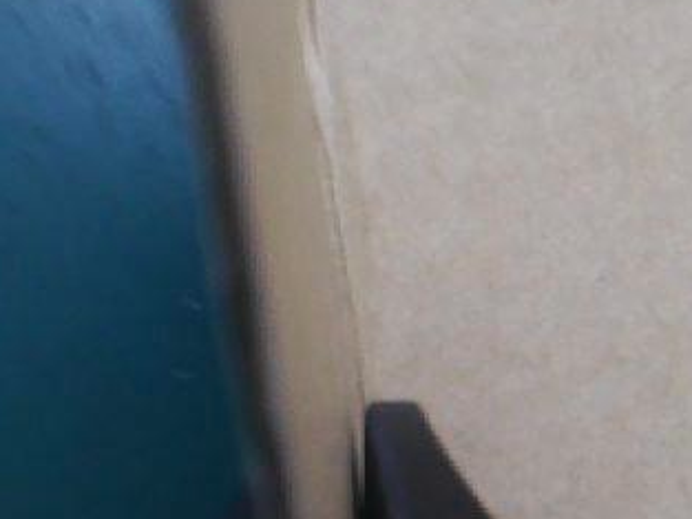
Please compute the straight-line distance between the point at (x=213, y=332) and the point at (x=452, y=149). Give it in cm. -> about 5.8 centimetres
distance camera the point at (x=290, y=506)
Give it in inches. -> about 3.7 inches
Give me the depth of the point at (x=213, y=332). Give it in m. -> about 0.213 metres
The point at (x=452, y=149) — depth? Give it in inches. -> about 8.2 inches
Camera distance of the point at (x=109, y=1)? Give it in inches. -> about 8.0 inches
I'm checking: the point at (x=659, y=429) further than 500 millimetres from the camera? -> nope
